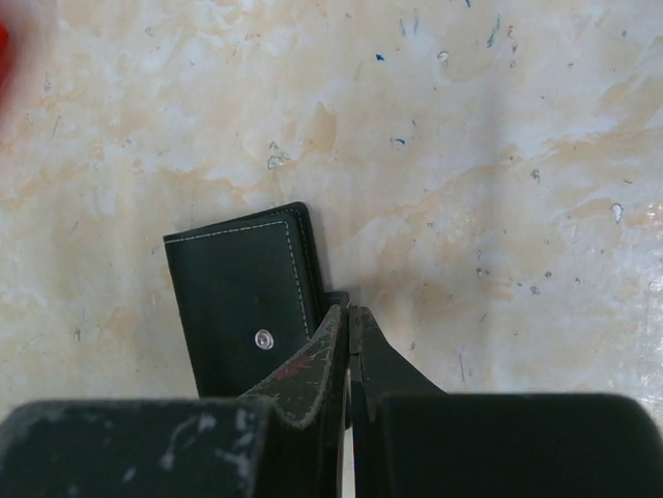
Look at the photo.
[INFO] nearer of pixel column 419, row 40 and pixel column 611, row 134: pixel column 611, row 134
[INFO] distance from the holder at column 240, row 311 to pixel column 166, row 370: 0.081m
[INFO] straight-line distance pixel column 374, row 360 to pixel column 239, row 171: 0.143m
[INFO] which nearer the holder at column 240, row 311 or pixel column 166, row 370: the holder at column 240, row 311
